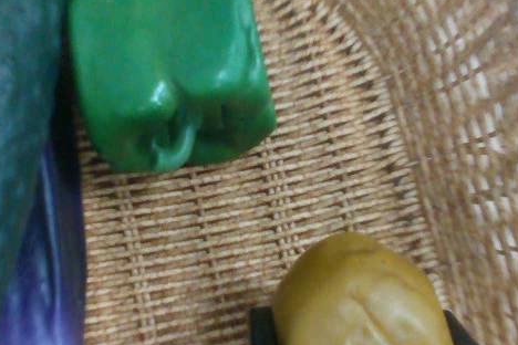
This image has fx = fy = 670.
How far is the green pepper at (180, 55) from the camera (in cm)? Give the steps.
True size ≈ 5.8 cm
Endpoints: (73, 72), (259, 43)
Size in the image = √((259 - 73)² + (72 - 43)²) = 188 px
Distance = focal length · true size / size in the image = 670 · 5.8 / 188 = 20.7 cm
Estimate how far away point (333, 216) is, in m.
0.261
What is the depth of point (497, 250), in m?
0.245
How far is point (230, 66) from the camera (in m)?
0.206
